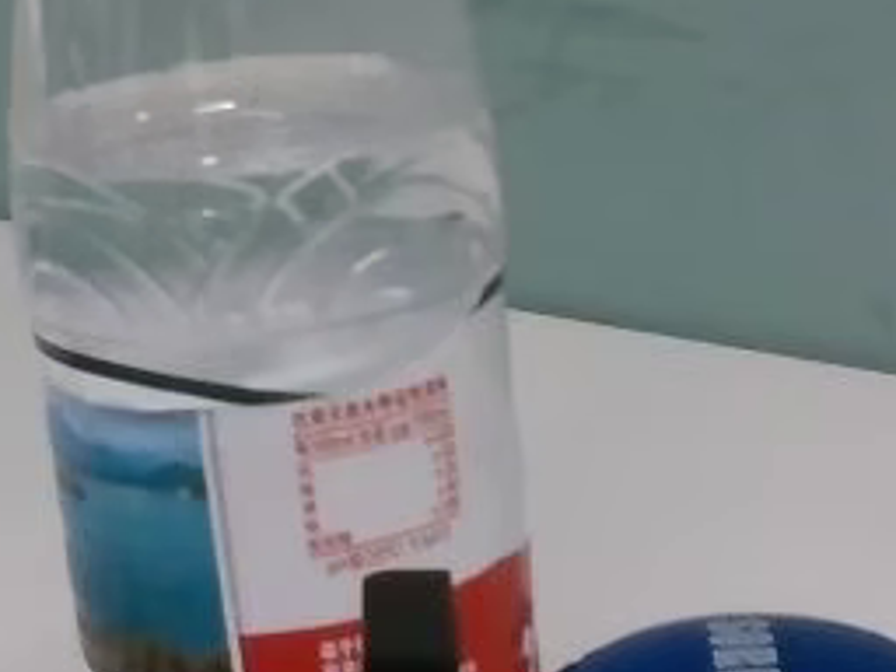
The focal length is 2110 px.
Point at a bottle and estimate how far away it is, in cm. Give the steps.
Position in the image: (257, 197)
Edge pixels: (37, 328), (501, 257)
Apparent span = √((501 - 37)² + (328 - 257)²) = 469 px
Actual span ≈ 6.0 cm
Depth = focal length · actual span / apparent span = 2110 · 6.0 / 469 = 27.0 cm
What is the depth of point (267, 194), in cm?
25.2
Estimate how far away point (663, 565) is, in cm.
48.7
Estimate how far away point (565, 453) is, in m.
0.557
